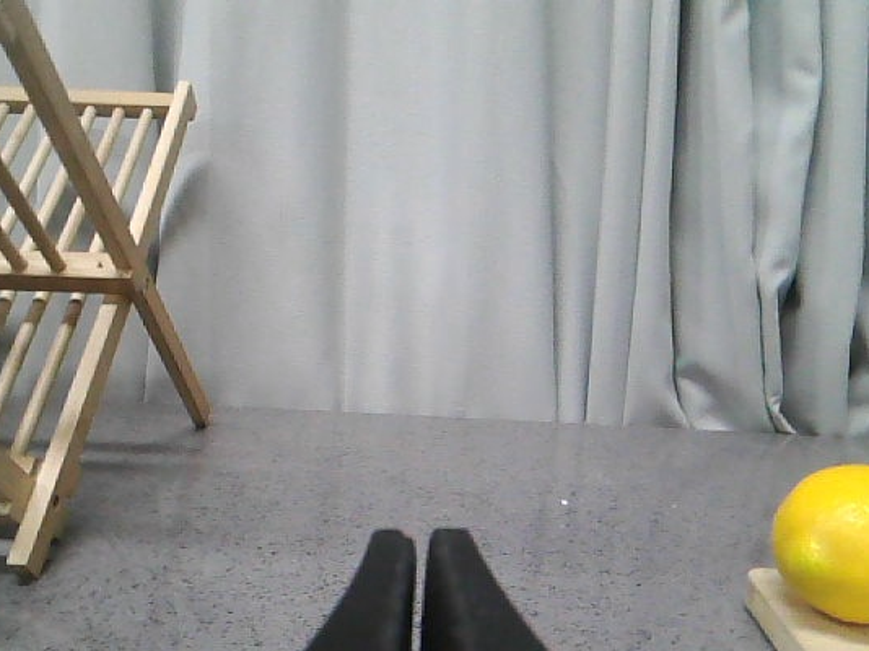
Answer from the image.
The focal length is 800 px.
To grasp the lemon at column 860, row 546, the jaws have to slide right.
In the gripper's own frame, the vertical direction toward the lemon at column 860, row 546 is down.
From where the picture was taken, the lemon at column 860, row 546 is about 32.2 cm away.
